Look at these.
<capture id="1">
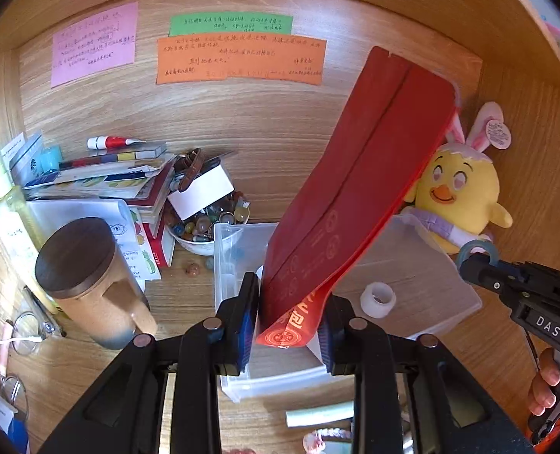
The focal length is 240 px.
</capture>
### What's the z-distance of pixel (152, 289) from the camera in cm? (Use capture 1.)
25.1

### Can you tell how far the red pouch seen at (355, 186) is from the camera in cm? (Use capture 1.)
6.6

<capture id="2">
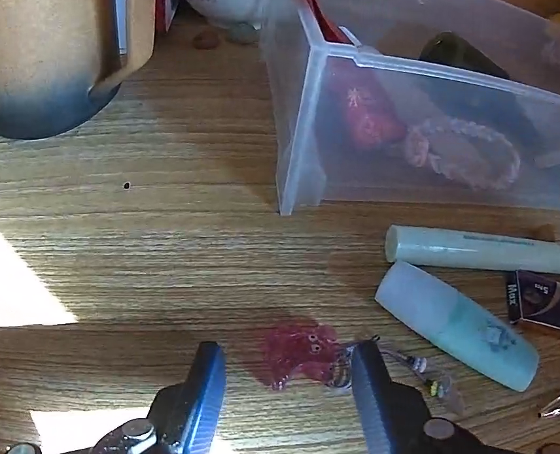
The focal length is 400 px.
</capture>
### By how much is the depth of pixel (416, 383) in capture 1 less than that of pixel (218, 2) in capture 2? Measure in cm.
19.5

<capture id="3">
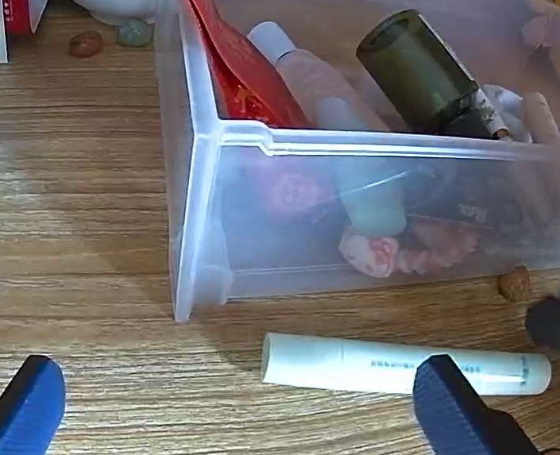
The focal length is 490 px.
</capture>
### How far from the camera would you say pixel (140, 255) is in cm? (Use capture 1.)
22.6

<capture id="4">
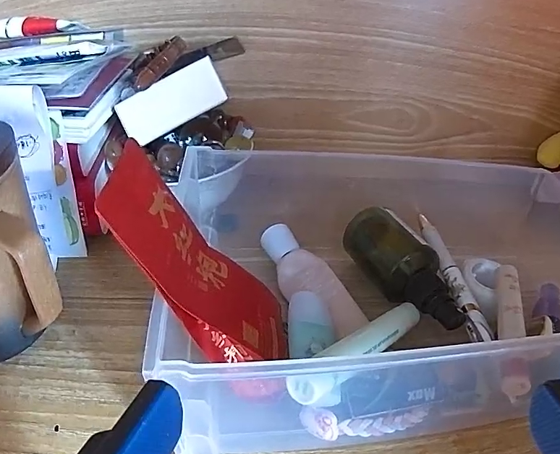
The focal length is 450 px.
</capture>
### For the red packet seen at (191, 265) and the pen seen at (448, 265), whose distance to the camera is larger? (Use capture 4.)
pen

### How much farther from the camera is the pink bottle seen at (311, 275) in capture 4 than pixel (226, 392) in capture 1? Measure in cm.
13.7

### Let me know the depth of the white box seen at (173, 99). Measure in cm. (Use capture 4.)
28.0

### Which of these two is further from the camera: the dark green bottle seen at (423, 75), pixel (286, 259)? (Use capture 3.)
dark green bottle seen at (423, 75)

